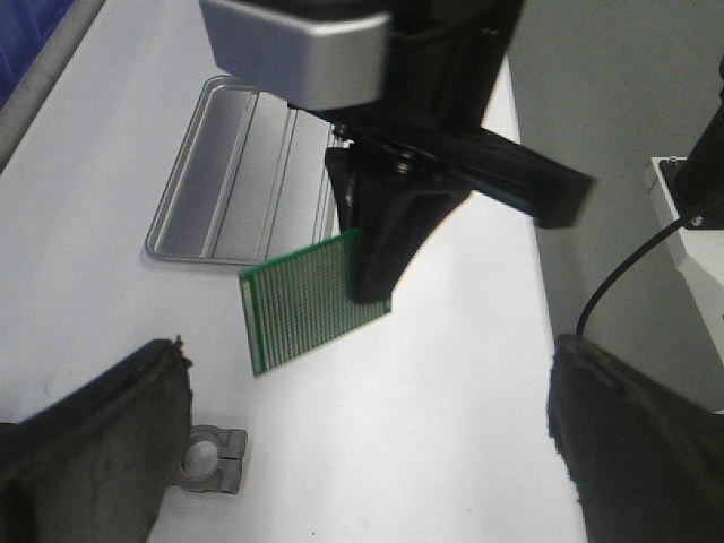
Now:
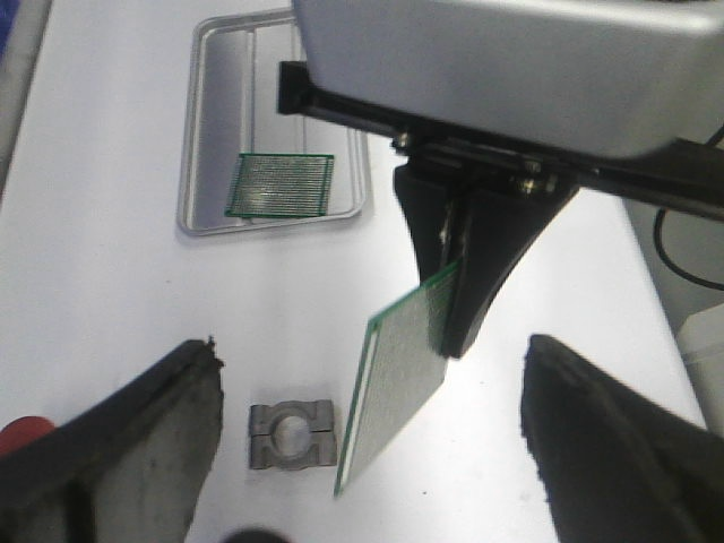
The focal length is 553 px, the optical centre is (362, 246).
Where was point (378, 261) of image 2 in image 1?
hidden
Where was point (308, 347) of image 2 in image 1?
[237, 379]
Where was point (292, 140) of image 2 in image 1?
[268, 191]
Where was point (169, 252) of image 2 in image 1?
[130, 270]
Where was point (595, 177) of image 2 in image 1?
moved
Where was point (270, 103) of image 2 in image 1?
[257, 155]
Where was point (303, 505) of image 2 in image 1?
[196, 527]
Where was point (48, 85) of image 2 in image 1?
[61, 103]
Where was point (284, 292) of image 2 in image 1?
[227, 325]
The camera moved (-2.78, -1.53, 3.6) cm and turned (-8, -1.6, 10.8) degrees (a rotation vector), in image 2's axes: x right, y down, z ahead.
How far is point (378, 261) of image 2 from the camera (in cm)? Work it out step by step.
Match in image 1: hidden, so can't triangulate
Depth ≈ 39.8 cm
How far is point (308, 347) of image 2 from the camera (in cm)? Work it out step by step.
Match in image 1: (237, 379)
Lens distortion: small
With the camera's turn undone = (237, 379) rotated by (8, 1.6, -10.8) degrees = (275, 318)
Disparity in x = 275 - 308 = -33 px
Pixels from centre = 275 - 362 = -87 px
Depth = (focal length * move right - pixels from centre * move ahead) / disparity = (553 * (-2.78) - (-87) * 3.6) / (-33) = (-1537.34 - (-313.2)) / (-33) = -1224.14 / (-33) = 37.1 cm
